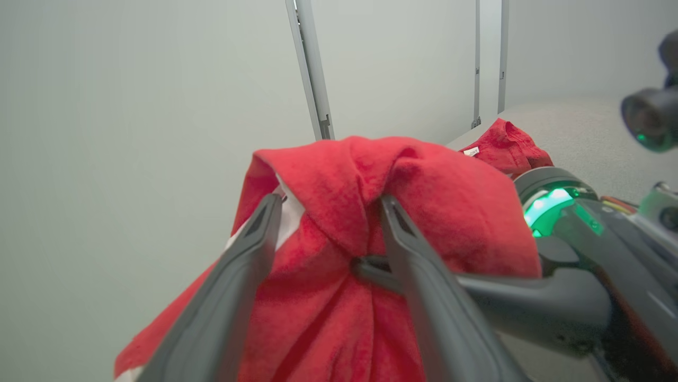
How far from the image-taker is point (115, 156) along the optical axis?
0.470m

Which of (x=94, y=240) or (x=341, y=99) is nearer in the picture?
(x=94, y=240)

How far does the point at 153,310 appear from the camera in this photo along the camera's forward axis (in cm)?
56.4

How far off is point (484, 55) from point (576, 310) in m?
1.539

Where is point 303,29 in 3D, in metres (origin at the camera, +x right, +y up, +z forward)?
(-0.095, 0.408, 0.678)

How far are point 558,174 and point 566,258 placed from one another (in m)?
0.069

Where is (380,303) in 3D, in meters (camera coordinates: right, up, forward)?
(0.016, -0.046, 0.099)

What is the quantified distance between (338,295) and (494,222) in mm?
63

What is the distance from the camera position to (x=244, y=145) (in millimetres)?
635

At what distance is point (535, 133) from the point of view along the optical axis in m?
0.679

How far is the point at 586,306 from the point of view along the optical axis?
0.070m

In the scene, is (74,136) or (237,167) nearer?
(74,136)

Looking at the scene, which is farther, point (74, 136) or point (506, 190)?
point (74, 136)

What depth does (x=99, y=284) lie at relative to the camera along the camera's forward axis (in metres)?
0.488

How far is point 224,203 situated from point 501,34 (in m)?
1.396

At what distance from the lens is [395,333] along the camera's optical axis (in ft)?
0.314

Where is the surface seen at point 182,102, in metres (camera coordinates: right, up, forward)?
(-0.326, 0.168, 0.527)

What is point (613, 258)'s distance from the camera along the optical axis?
77mm

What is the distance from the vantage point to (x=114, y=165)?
0.471 m

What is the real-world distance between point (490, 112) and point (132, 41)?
1.519 meters

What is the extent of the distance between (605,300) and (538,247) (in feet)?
0.084

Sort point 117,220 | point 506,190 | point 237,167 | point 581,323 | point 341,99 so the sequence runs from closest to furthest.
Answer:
point 581,323, point 506,190, point 117,220, point 237,167, point 341,99

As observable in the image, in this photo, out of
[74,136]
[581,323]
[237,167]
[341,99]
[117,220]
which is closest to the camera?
[581,323]
